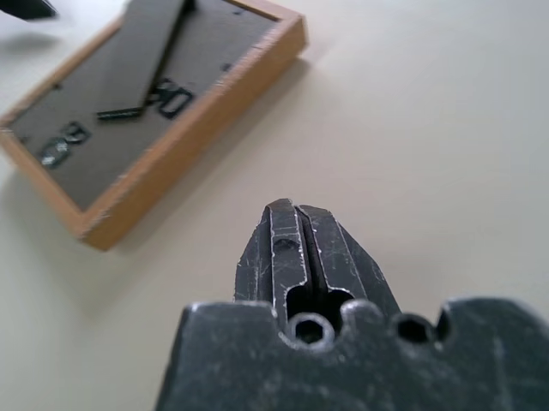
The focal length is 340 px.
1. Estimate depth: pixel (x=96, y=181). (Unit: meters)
0.166 m
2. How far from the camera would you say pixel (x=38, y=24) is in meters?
0.277 m
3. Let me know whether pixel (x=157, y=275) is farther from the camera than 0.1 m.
yes
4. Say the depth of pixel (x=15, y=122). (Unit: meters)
0.199 m
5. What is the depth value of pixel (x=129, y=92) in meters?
0.184 m
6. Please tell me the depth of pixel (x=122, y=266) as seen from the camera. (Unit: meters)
0.160 m
